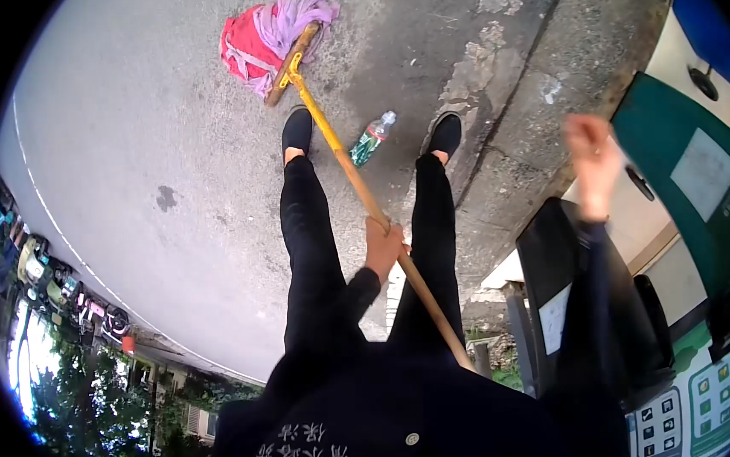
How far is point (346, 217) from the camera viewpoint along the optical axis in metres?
1.170

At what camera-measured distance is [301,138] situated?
2.780 feet

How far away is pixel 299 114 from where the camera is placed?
0.812m

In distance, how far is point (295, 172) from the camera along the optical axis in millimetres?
798

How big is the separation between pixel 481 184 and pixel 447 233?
492mm

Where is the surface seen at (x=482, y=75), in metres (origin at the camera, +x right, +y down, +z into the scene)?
(0.364, -0.500, 0.674)

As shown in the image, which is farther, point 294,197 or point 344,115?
point 344,115

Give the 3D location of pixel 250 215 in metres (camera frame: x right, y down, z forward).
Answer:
(-0.565, -0.066, 1.199)

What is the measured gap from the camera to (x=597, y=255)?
250 mm

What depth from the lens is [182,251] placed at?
1.515m

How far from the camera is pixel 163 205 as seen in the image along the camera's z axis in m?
1.174

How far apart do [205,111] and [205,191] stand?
0.429 m

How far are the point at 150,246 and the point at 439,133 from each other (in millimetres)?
2072

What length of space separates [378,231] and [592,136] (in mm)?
392

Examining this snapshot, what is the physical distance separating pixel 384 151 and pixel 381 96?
21.1 cm

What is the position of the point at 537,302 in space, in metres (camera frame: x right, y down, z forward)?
(0.681, 0.291, 0.849)

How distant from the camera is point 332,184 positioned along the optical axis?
103.7cm

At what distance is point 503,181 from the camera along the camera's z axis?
889mm

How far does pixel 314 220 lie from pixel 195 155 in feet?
2.392
